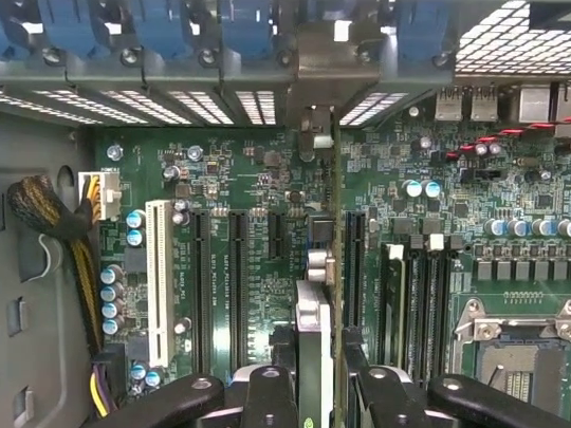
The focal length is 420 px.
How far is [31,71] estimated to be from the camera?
109 mm

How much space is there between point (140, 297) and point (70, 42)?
15.5 centimetres

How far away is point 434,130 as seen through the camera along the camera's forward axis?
0.720 feet

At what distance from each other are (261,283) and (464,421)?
0.465 ft

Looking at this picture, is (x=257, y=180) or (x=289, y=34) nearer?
(x=289, y=34)

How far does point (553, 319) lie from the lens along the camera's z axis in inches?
8.92

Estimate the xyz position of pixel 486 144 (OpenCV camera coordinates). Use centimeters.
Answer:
(10.3, -3.6, 21.1)

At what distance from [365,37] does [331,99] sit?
33 mm

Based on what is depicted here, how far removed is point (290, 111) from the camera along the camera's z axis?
0.533 feet

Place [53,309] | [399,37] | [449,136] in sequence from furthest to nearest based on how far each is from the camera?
1. [449,136]
2. [53,309]
3. [399,37]

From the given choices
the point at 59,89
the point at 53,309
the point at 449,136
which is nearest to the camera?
the point at 59,89

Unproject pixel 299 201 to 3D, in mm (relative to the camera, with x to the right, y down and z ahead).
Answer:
(8, -7, 222)

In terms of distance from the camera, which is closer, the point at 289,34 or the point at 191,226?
the point at 289,34

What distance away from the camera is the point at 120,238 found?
223 mm

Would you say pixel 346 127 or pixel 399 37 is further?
pixel 346 127

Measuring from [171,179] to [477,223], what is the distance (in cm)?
16.5

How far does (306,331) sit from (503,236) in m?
0.145

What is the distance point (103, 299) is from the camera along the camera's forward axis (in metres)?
0.221

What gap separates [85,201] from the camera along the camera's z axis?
0.183 metres

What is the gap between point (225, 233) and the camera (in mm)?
223

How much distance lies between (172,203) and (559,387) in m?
0.239

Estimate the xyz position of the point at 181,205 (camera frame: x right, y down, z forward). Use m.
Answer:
(-0.053, -0.004, 0.212)

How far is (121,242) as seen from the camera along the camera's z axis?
0.731 ft
